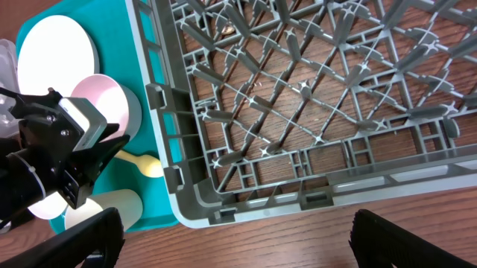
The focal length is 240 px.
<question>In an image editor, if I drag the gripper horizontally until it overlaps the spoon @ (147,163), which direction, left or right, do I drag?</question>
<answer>left</answer>
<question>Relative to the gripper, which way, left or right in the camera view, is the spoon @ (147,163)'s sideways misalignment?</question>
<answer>left</answer>
